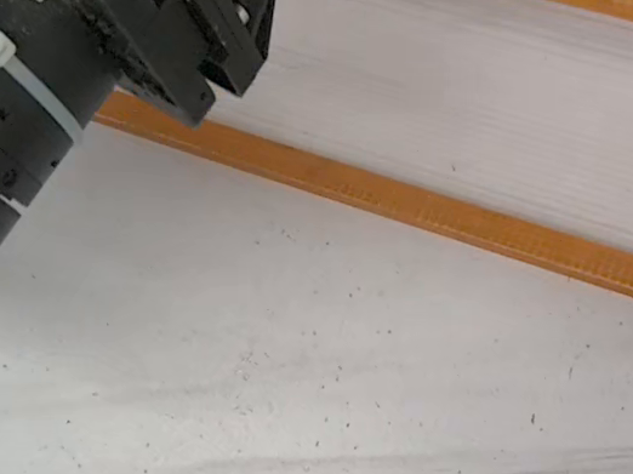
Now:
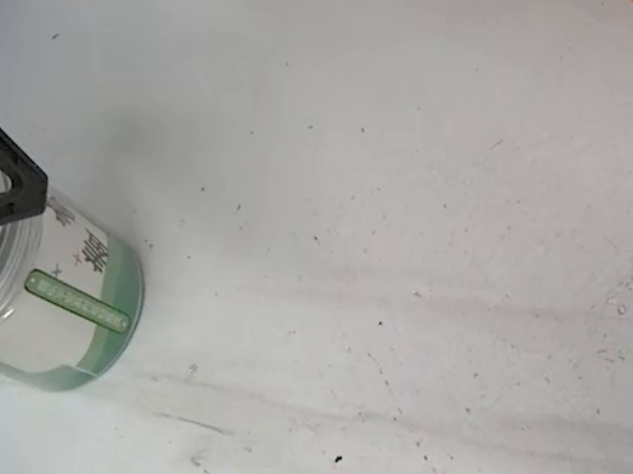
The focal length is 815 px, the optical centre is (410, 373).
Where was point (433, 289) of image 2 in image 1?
[106, 389]
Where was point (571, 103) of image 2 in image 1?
[191, 239]
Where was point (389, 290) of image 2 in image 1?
[71, 396]
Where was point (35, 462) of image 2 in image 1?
out of view
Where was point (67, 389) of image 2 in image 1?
out of view
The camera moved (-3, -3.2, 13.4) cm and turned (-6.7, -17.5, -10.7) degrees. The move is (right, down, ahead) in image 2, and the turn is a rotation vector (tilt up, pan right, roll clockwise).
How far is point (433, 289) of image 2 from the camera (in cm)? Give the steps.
In image 1: (106, 389)
Lens distortion: small
Corrected for the turn = (106, 389) rotated by (6.7, 17.5, 10.7) degrees = (376, 264)
Disparity in x = 376 - 433 = -57 px
Pixels from centre = 376 - 410 = -34 px
Depth = (focal length * move right - pixels from centre * move ahead) / disparity = (815 * (-3) - (-34) * 13.4) / (-57) = (-2445 - (-455.6)) / (-57) = -1989.4 / (-57) = 34.9 cm
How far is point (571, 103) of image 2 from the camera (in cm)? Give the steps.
In image 1: (191, 239)
Lens distortion: small, but non-square pixels can throw off triangulation
Depth by eye ~ 35.2 cm
